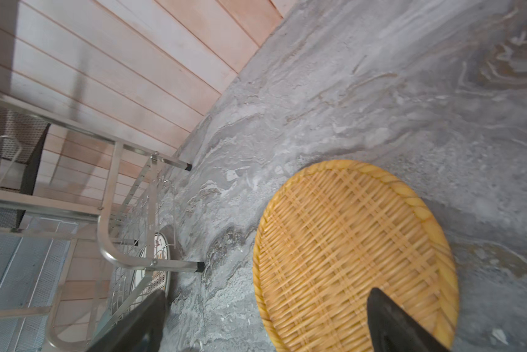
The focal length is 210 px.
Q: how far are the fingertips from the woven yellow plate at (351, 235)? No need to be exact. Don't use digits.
twelve centimetres
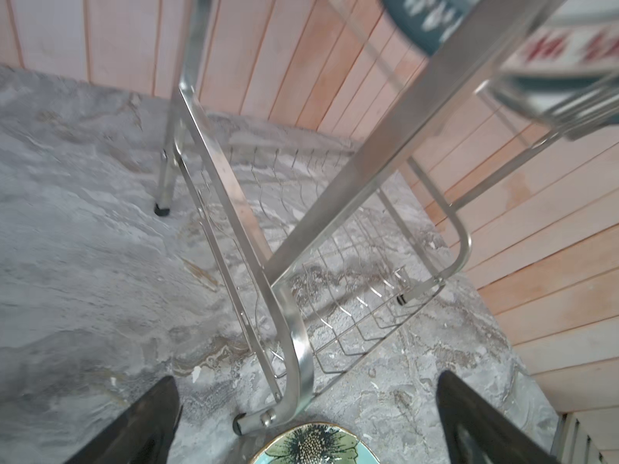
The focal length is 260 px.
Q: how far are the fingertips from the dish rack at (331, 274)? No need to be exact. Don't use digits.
twenty-nine centimetres
